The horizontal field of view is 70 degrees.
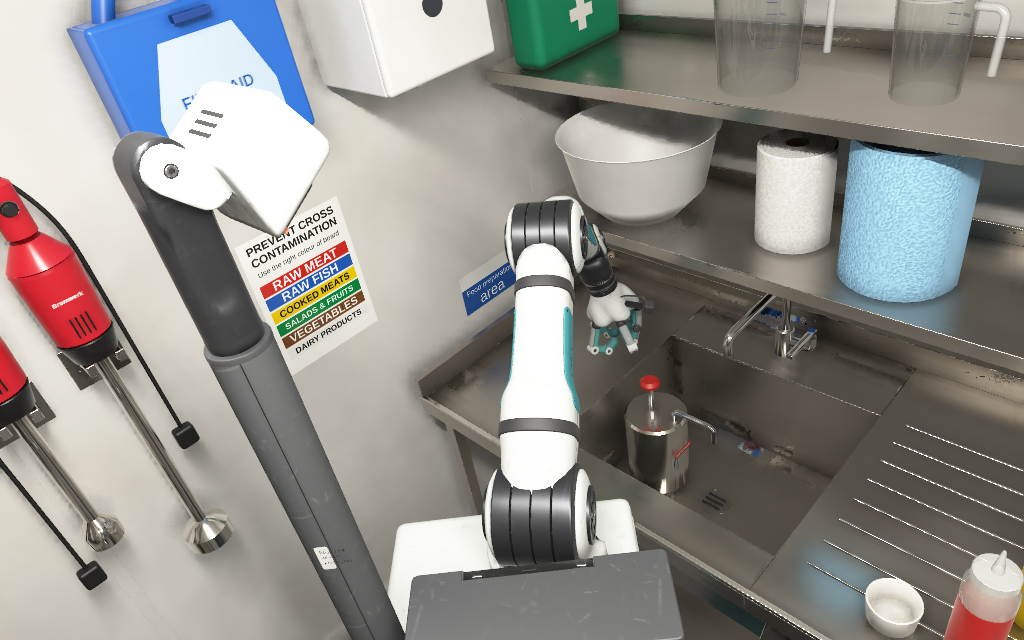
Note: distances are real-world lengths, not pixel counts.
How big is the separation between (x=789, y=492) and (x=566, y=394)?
102.7cm

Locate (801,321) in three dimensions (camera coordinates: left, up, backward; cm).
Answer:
(-67.9, -0.4, -172.2)

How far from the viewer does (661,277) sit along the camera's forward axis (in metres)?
1.977

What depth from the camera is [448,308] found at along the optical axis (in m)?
1.794

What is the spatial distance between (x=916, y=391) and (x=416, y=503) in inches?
47.79

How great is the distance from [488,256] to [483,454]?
591 mm

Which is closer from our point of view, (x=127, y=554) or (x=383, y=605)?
(x=383, y=605)

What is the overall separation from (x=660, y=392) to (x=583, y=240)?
0.827 metres

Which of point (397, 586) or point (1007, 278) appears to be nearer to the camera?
point (397, 586)

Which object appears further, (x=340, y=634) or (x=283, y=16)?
(x=340, y=634)

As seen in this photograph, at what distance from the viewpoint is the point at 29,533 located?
1.251 metres

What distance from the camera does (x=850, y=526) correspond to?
1288 mm

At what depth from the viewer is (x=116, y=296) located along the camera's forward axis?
1.229 m

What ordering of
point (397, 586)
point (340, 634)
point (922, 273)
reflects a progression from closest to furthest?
point (397, 586) < point (922, 273) < point (340, 634)

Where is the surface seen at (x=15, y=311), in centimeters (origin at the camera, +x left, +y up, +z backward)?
(76.4, 1.3, -113.0)

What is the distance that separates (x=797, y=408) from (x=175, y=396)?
1287 millimetres

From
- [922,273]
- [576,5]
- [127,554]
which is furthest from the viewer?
[576,5]

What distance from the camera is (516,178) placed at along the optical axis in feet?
5.968

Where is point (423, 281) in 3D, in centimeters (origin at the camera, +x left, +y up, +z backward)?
(20.6, 9.0, -170.8)

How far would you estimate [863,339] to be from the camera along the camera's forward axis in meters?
1.627

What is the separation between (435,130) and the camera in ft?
5.228

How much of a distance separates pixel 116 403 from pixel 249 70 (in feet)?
2.035

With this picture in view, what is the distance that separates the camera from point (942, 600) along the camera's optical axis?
1151 millimetres
